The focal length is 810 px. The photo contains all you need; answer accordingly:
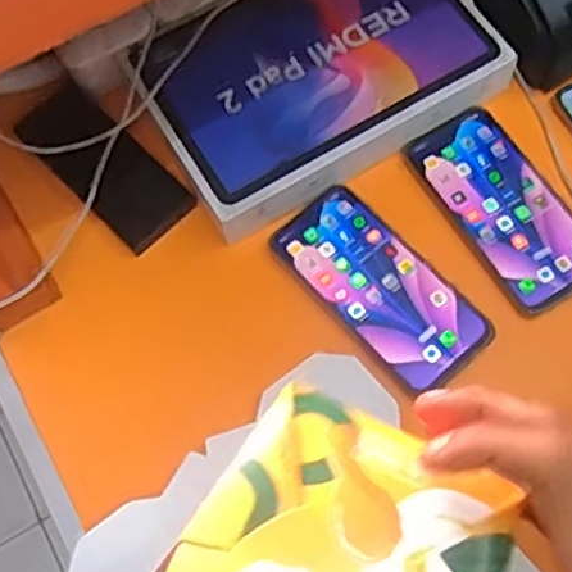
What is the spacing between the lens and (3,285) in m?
0.564

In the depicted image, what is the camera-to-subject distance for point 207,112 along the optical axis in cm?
63.4

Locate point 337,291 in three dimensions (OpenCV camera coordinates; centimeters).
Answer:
(3.9, 0.4, 60.5)

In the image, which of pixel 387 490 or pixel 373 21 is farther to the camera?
pixel 373 21

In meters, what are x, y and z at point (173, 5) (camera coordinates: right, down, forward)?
(-0.092, -0.229, 0.664)

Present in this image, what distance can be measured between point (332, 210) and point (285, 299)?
8.0 cm

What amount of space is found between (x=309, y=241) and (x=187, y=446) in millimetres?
177

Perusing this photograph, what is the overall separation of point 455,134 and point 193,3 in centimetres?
24.1

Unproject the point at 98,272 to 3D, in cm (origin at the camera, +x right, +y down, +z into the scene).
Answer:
(-14.6, -1.0, 63.3)

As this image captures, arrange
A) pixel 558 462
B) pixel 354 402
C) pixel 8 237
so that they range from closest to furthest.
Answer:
pixel 558 462
pixel 354 402
pixel 8 237

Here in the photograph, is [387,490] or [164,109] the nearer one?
[387,490]

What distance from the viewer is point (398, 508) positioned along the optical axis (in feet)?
0.861

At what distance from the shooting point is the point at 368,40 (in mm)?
644

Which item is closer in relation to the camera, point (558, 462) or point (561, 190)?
point (558, 462)

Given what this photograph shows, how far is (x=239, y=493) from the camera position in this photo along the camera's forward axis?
26.0cm

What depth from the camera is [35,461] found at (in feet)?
1.941

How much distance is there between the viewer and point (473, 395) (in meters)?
0.286

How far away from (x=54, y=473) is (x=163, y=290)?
155 millimetres

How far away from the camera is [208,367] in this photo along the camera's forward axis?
0.603m

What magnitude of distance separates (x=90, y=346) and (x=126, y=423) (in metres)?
0.066

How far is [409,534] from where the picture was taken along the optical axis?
258 mm

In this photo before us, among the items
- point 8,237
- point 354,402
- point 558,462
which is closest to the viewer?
point 558,462
